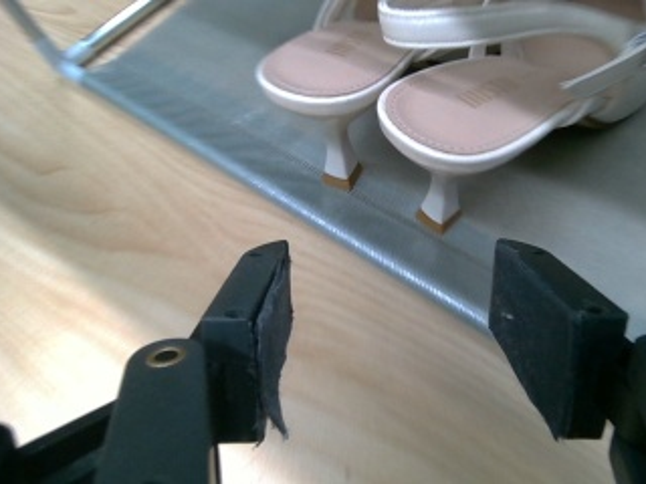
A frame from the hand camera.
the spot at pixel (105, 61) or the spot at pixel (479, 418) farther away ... spot at pixel (105, 61)
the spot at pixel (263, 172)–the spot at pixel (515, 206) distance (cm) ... 12.8
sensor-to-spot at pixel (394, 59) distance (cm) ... 16.9
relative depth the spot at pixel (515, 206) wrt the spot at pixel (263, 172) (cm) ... -3.6
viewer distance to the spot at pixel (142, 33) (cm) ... 31.9
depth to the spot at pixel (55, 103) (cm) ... 30.1
